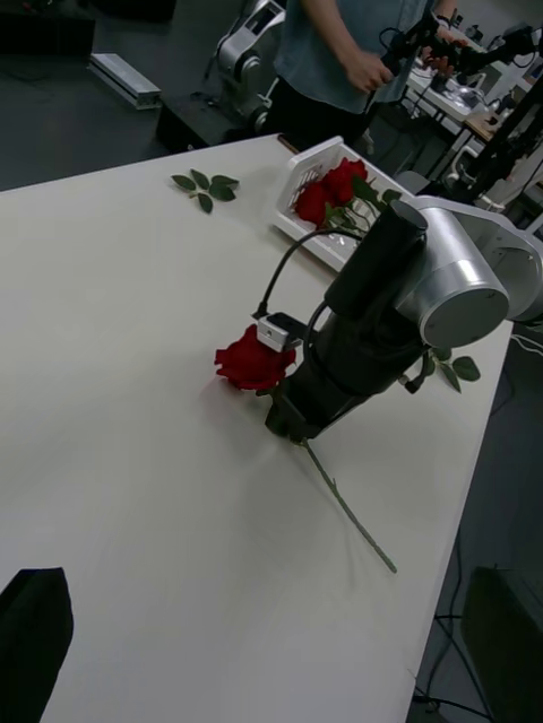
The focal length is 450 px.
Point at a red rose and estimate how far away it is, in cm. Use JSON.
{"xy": [313, 201], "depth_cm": 83.5}
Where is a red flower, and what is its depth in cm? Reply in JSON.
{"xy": [248, 363], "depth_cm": 49.5}
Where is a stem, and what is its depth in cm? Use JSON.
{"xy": [316, 460], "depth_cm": 52.4}
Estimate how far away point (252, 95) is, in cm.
218.9
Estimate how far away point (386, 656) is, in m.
0.421
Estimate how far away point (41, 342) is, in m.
0.469
